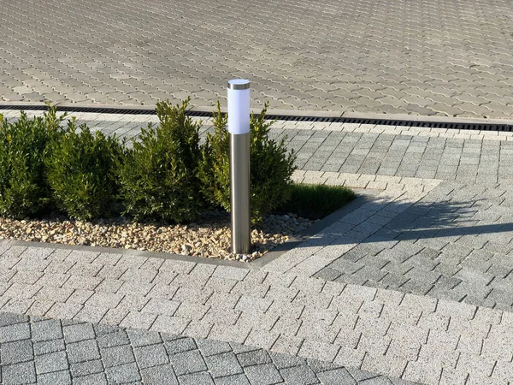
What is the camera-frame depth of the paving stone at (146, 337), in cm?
439.6
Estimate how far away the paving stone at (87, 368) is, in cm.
411.3
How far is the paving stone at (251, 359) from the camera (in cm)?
419.1
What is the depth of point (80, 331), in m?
4.469
